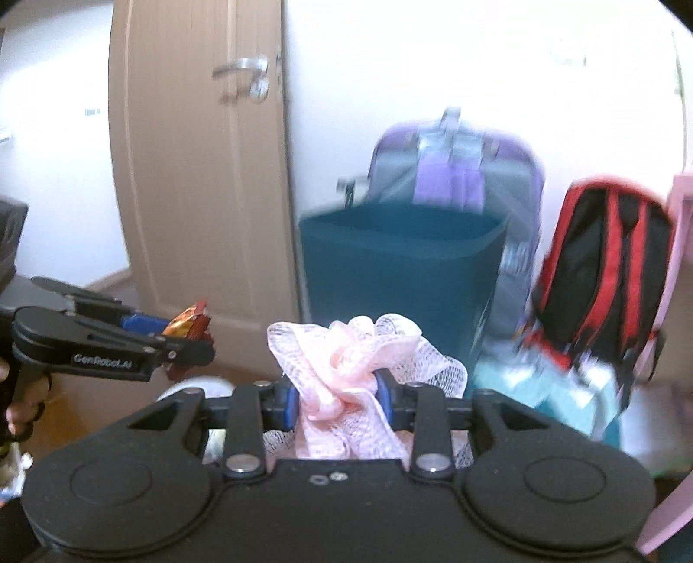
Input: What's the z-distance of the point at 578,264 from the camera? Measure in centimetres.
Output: Around 49 cm.
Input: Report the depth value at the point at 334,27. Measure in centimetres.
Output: Around 63 cm.
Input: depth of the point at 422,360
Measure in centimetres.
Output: Around 13 cm.
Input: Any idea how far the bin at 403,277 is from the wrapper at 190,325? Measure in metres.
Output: Around 0.18 m.
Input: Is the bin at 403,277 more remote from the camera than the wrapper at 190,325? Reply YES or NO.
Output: YES.
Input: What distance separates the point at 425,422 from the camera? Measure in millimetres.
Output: Around 75 mm.
